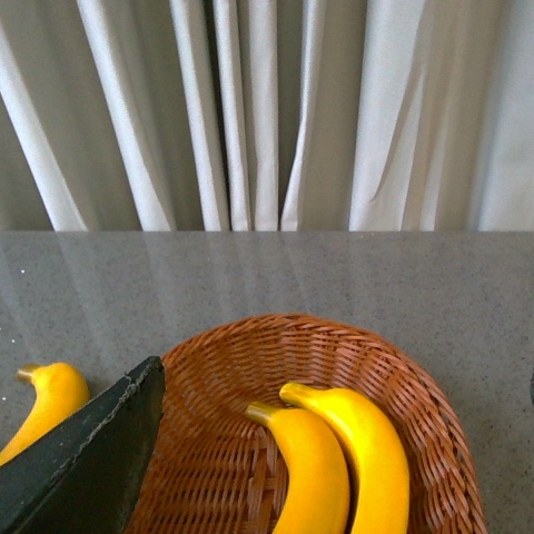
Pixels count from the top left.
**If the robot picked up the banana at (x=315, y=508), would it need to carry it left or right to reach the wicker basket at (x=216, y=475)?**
left

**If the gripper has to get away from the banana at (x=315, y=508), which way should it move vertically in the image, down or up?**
up

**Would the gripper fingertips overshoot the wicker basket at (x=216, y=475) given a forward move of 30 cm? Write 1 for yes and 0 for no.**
1

